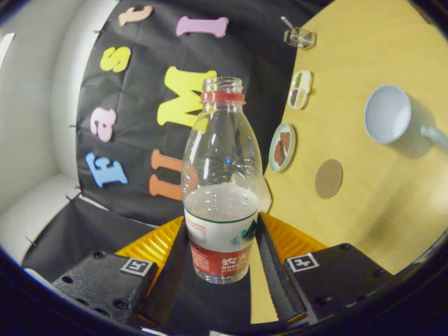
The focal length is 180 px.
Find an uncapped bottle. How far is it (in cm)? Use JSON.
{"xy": [221, 183], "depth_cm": 10.4}
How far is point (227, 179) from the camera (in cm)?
10.4
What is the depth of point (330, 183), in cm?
34.2
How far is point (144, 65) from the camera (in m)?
0.893
